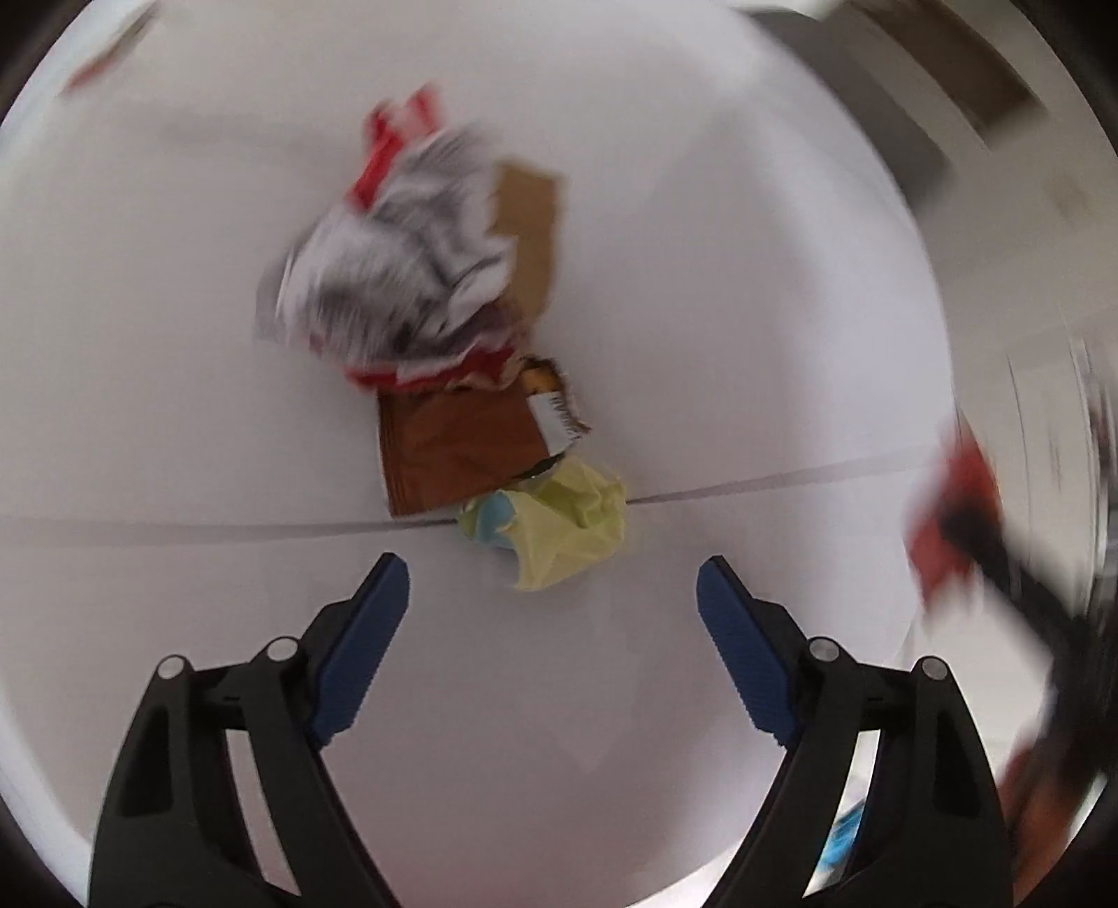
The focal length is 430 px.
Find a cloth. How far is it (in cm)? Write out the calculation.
Location: (560, 522)
Opposite edges: (501, 547), (624, 490)
Span in the image = √((624 - 501)² + (547 - 490)²) = 136 px
True span ≈ 4.4 cm
Distance from the camera = focal length · true span / span in the image = 430 · 4.4 / 136 = 13.9 cm
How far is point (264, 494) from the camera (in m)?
0.122
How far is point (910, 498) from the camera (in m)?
0.230
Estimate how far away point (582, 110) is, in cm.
19.2
